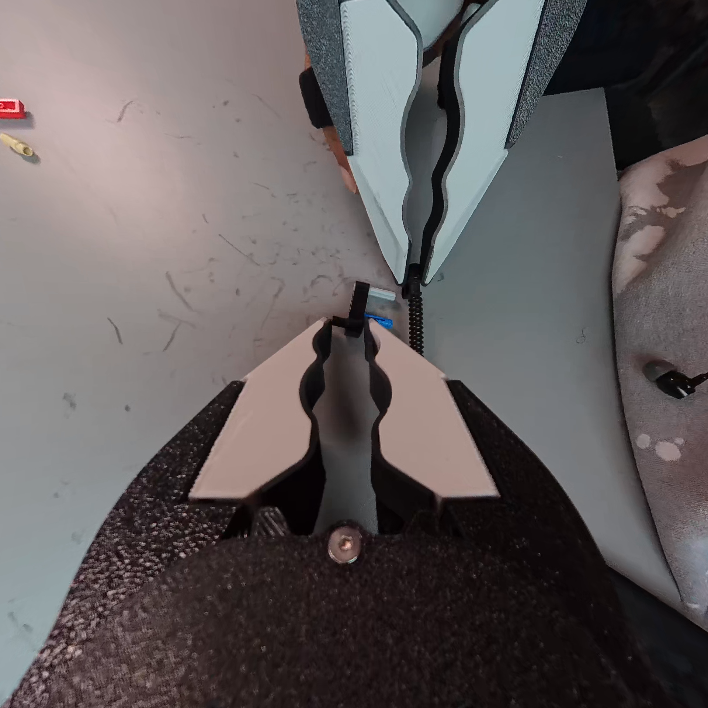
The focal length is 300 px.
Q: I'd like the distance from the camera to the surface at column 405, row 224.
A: ~13.5 centimetres.
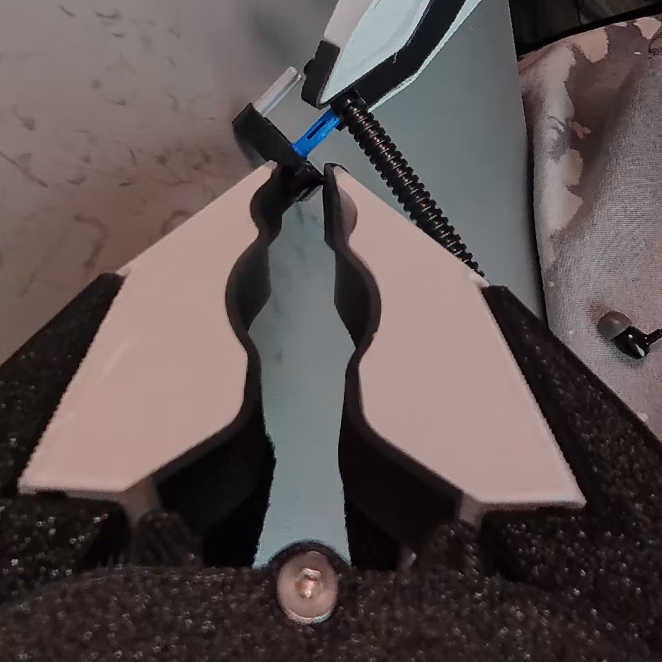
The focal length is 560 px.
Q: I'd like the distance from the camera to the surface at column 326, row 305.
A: ~17.4 centimetres.
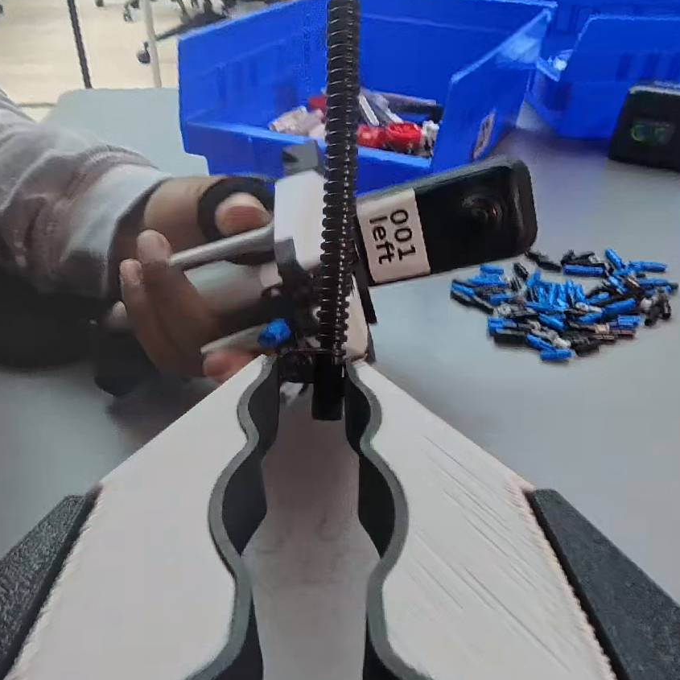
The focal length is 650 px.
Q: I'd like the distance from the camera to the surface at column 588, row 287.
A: ~42.8 centimetres.
